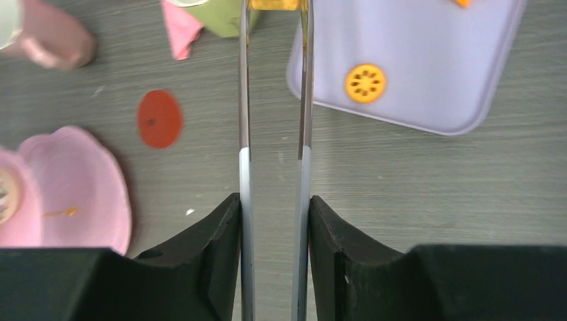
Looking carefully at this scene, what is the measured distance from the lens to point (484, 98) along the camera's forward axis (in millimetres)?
304

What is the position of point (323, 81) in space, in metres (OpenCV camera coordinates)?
(0.053, -0.100, 0.352)

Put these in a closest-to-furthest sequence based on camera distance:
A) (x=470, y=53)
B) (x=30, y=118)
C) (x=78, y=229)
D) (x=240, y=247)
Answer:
1. (x=240, y=247)
2. (x=470, y=53)
3. (x=78, y=229)
4. (x=30, y=118)

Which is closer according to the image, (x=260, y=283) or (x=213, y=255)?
(x=213, y=255)

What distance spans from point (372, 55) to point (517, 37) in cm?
14.6

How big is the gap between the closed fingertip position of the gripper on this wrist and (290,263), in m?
0.249

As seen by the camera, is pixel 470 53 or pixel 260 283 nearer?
pixel 470 53

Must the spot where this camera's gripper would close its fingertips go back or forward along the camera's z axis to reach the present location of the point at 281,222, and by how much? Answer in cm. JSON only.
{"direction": "forward", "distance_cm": 22.5}

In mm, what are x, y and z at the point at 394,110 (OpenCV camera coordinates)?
(132, -62, 332)

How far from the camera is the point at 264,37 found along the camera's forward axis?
0.374 metres

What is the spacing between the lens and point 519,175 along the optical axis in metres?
0.305

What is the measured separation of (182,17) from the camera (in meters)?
0.398

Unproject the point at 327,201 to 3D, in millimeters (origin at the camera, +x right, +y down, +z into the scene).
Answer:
(58, 46, 359)

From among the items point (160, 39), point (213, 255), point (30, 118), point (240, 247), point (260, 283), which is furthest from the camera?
point (30, 118)

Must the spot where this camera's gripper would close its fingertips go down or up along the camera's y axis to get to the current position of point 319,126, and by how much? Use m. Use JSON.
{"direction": "up", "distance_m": 0.064}

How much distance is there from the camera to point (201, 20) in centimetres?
30.7

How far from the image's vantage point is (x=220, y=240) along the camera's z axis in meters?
0.089

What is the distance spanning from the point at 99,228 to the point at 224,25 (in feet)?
1.173

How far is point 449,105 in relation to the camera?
12.50 inches

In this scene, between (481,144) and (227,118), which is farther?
(227,118)

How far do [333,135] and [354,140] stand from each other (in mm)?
26

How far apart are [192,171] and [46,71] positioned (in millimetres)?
316

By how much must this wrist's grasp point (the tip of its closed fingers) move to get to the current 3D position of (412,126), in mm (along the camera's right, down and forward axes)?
(150, -60, 170)

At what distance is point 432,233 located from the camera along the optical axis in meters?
0.328

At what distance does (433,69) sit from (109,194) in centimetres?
46.9

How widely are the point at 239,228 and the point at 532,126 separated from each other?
34.0cm

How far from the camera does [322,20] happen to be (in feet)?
1.149
